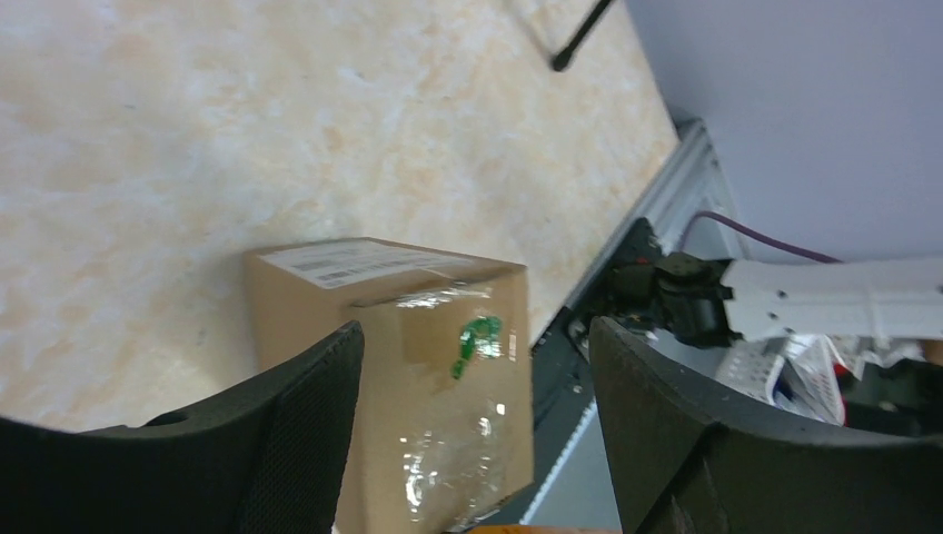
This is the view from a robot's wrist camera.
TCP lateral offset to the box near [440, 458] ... Left: 17 millimetres.
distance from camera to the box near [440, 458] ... 212 millimetres.
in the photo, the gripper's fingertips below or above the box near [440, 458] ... Above.
